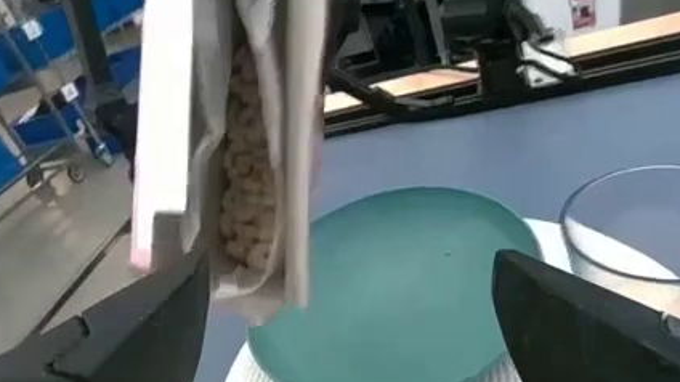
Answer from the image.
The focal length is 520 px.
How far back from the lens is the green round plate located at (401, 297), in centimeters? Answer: 46.0 centimeters
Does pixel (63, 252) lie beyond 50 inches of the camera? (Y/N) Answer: Y
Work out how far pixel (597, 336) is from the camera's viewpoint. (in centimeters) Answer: 7.6 centimeters
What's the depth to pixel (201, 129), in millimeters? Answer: 177 millimeters
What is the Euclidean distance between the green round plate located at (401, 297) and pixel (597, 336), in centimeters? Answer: 39.1 centimeters
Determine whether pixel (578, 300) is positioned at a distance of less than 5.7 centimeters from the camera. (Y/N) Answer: N
